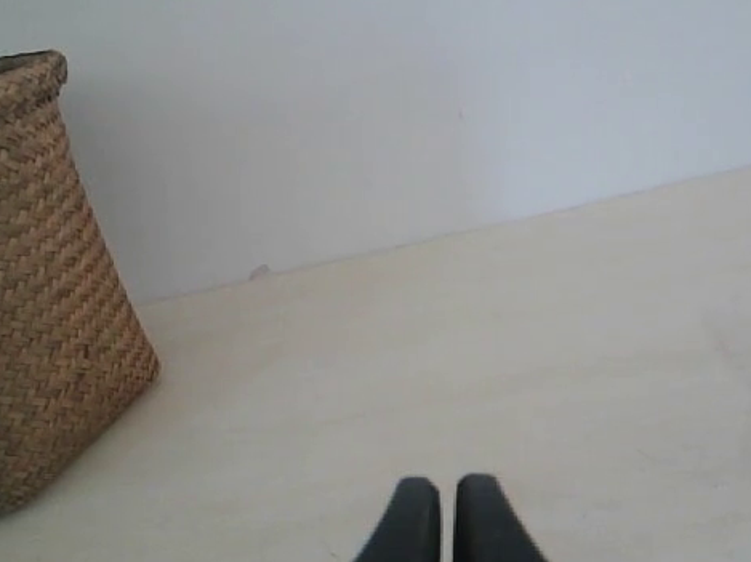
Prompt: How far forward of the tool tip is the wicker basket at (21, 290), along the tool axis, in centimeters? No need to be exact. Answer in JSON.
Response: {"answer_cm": 35}

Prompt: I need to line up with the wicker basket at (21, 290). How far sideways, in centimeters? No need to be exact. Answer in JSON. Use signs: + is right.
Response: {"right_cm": -25}

